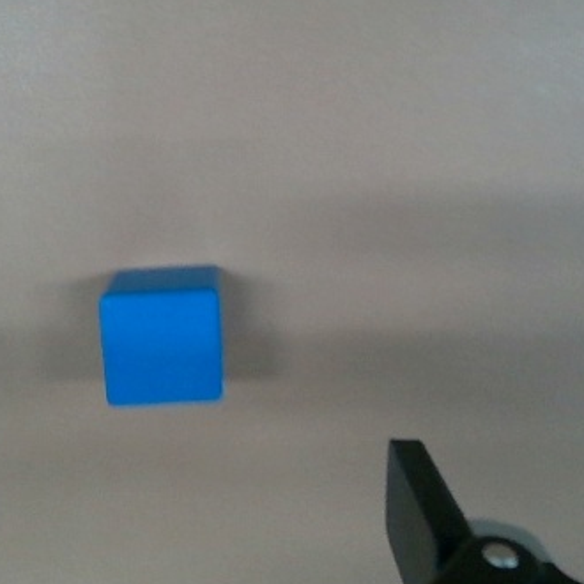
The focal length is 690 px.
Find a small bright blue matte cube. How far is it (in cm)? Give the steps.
Location: (160, 314)
Opposite edges: (158, 269), (164, 402)
Span in pixels = sqrt((164 - 158)^2 + (402 - 269)^2) = 133 px
True span ≈ 5.9 cm
Distance = focal length * true span / span in pixels = 690 * 5.9 / 133 = 30.6 cm
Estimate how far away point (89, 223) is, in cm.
32.5
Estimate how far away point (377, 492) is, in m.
0.347
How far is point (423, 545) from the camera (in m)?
0.119
